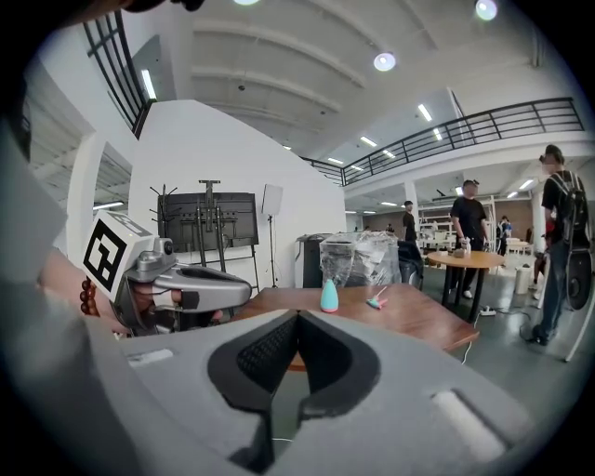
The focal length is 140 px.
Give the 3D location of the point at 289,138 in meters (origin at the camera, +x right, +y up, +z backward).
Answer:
(-0.393, 4.153, -5.152)

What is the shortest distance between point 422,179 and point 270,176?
3.734 m

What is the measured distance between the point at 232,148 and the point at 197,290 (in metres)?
2.187

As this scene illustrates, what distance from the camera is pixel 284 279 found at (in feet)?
6.857

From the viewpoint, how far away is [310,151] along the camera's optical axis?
548.0cm

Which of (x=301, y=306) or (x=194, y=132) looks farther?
(x=194, y=132)

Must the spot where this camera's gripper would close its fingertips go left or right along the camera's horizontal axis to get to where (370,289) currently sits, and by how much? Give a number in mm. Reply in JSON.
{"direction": "right", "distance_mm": 441}

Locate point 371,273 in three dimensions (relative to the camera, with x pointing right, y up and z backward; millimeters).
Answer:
(528, -258, -948)

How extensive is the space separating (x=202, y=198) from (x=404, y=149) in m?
4.767

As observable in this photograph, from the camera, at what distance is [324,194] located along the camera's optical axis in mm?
2665

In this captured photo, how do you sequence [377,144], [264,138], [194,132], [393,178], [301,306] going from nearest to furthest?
[301,306], [194,132], [264,138], [393,178], [377,144]

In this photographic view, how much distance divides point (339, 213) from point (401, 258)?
1656 millimetres

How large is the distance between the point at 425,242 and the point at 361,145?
432.3cm

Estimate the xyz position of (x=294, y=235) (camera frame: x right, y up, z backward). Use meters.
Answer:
(-0.075, 0.044, -2.197)

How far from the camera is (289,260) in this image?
214.5cm

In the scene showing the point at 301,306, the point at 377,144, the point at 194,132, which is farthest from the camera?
the point at 377,144

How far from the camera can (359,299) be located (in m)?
0.674

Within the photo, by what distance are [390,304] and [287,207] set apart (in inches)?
73.16

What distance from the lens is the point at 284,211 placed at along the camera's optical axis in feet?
6.884

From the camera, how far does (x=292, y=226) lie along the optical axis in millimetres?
2180

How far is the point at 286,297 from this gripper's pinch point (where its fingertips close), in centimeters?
73.7

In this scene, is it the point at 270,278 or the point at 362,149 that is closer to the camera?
the point at 270,278

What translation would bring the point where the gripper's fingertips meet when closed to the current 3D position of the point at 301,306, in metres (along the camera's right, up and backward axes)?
(0.020, -0.287, -0.558)

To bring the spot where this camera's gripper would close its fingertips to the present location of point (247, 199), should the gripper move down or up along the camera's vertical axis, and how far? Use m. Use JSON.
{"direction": "up", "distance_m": 0.550}

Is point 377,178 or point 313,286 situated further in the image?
point 377,178

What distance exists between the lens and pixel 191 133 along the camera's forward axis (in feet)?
4.310

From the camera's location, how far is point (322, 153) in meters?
5.292
